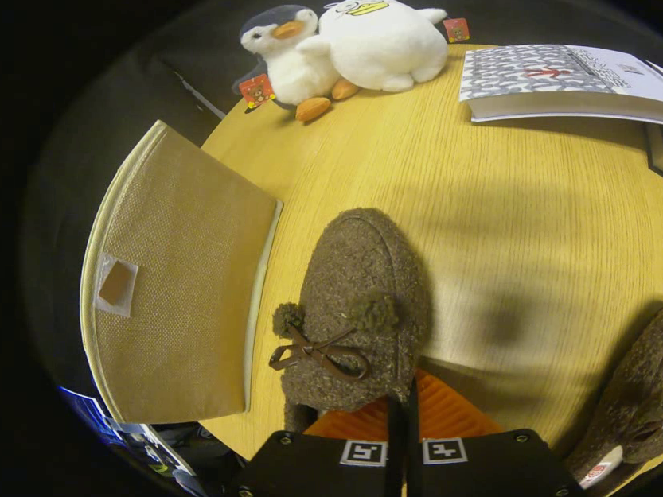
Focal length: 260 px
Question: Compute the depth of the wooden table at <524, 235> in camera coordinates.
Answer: It's roughly 5.8 in from the lens.

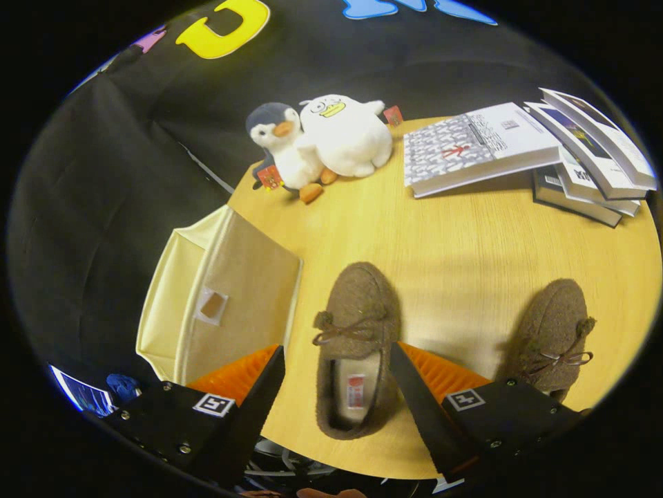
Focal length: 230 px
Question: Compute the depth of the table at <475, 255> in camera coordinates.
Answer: It's roughly 9.5 in from the lens.

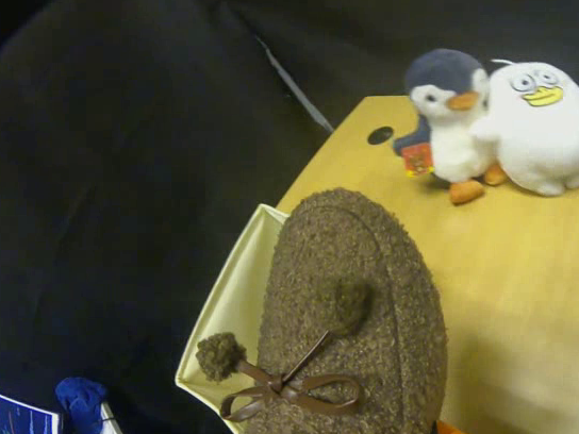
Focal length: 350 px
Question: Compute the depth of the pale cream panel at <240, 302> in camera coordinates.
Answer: It's roughly 16.9 in from the lens.

